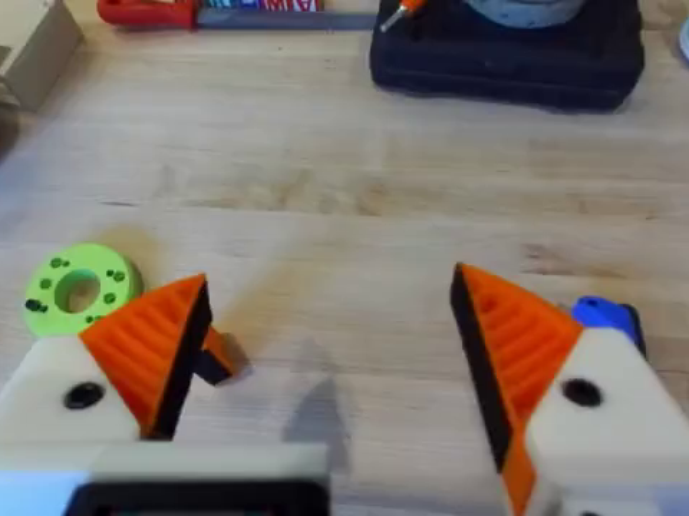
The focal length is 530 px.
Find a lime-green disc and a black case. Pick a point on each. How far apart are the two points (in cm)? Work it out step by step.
Lime-green disc: pixel (91, 264), depth ≈ 43.2 cm
Black case: pixel (566, 66), depth ≈ 44.1 cm
Gap across the image ≈ 42.9 cm
Depth gap = 44.1 - 43.2 = 0.9 cm
Straight-line distance = √(gap across the image² + depth gap²) = √(42.9² + 0.9²) = 42.9 cm
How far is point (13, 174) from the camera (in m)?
0.502
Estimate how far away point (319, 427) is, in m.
0.385
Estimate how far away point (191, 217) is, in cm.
46.8
